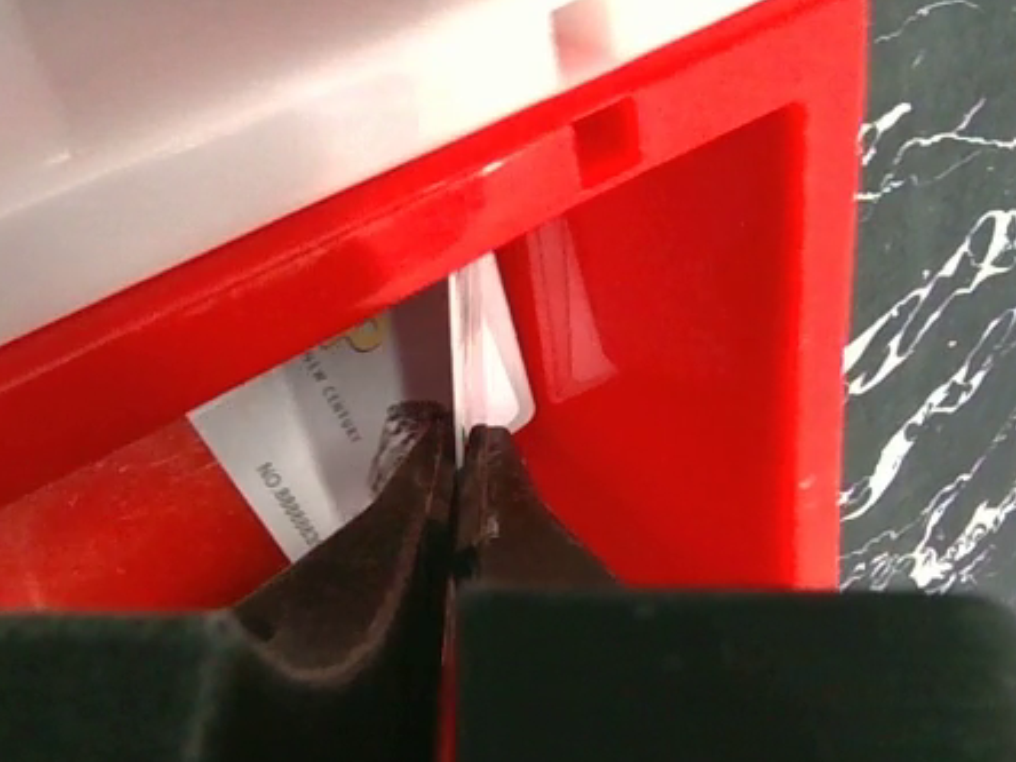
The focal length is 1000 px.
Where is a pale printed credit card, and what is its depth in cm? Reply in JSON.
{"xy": [291, 431], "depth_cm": 17.4}
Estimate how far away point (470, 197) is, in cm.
8.3
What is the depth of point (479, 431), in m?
0.137
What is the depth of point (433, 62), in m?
0.079
